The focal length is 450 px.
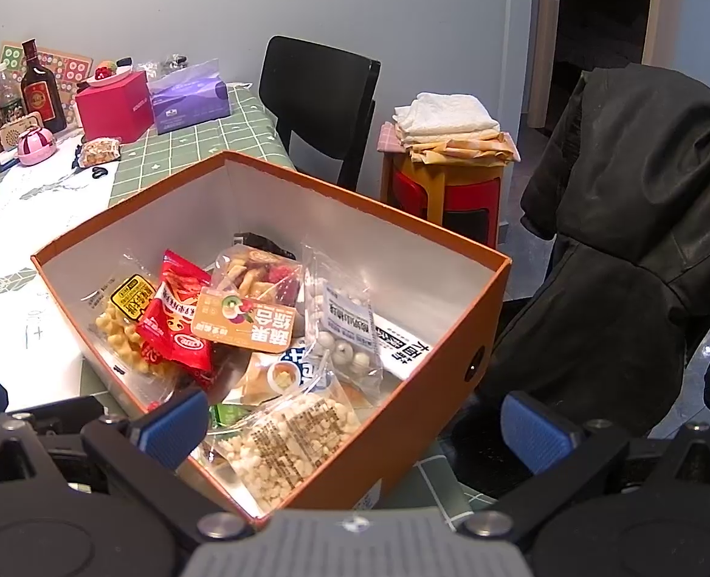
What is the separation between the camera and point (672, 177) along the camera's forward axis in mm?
443

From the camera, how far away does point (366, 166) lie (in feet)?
4.572

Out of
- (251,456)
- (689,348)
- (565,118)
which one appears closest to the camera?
(251,456)

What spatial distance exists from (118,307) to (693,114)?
673 millimetres

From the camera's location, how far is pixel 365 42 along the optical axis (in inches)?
43.33

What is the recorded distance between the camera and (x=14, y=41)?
2.477ft

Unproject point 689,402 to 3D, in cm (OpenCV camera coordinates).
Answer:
(100.7, 34.7, 107.3)

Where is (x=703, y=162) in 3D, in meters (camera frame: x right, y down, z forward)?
(0.418, -0.151, 0.414)

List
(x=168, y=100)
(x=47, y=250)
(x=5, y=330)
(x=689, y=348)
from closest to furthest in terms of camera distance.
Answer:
(x=47, y=250)
(x=5, y=330)
(x=689, y=348)
(x=168, y=100)

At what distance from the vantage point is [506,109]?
137.0cm

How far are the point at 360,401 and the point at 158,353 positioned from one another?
0.149 meters

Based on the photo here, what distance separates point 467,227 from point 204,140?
0.673m

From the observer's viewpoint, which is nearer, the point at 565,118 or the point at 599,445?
the point at 599,445

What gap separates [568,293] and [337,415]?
414mm

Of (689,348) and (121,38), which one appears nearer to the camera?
(689,348)

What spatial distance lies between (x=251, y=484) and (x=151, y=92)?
80.0 cm

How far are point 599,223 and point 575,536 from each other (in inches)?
21.53

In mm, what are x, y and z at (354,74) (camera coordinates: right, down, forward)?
(-2, -343, 676)

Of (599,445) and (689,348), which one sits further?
(689,348)

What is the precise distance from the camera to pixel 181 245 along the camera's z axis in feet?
1.378

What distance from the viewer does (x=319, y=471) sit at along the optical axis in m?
0.173

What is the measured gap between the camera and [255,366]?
11.38 inches

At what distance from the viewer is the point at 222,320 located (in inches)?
11.90
